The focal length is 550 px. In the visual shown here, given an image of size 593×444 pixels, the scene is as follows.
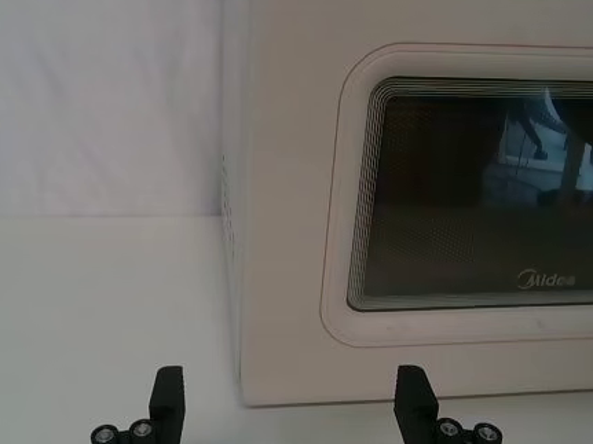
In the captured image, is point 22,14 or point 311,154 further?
point 22,14

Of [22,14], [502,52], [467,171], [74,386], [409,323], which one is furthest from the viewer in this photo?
[22,14]

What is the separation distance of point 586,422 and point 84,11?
19.24 inches

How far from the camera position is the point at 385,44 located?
230 millimetres

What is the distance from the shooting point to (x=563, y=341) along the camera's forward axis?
12.72 inches

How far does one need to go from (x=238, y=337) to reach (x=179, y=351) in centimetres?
9.7

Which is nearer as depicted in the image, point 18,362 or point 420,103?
point 420,103

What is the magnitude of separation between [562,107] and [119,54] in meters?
0.380

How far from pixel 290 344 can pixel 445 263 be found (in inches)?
3.62

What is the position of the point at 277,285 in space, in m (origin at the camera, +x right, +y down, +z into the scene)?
(-0.010, 0.031, 0.276)

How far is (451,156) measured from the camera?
0.872 ft

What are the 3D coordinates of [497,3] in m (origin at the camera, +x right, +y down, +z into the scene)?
(0.084, -0.092, 0.229)

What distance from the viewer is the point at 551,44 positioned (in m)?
0.242

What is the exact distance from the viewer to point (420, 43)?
0.761 feet

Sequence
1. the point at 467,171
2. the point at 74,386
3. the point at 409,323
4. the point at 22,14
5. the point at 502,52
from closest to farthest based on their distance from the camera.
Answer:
the point at 502,52 → the point at 467,171 → the point at 409,323 → the point at 74,386 → the point at 22,14

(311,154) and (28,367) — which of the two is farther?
(28,367)

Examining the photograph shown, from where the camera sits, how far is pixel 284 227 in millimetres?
262

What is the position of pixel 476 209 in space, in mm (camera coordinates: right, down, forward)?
(91, -7, 283)

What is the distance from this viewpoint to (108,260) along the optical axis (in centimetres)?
48.1

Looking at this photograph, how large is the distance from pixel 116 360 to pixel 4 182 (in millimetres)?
268

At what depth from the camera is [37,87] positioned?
1.607 feet

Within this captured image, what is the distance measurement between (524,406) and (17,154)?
48.0 cm

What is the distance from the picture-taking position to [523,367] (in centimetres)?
32.8
